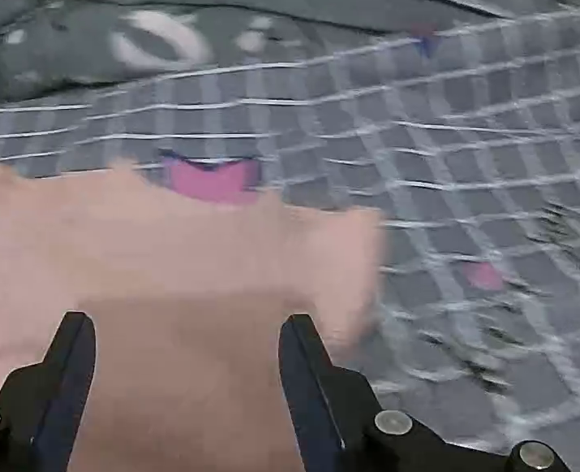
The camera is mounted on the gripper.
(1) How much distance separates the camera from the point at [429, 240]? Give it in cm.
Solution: About 29.7 cm
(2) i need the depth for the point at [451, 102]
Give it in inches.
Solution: About 17.2 in
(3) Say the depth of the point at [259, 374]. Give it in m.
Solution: About 0.213 m
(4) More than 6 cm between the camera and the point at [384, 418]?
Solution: Yes
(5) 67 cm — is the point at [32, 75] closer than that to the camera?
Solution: Yes
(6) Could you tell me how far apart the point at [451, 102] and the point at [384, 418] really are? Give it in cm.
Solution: About 40.6 cm
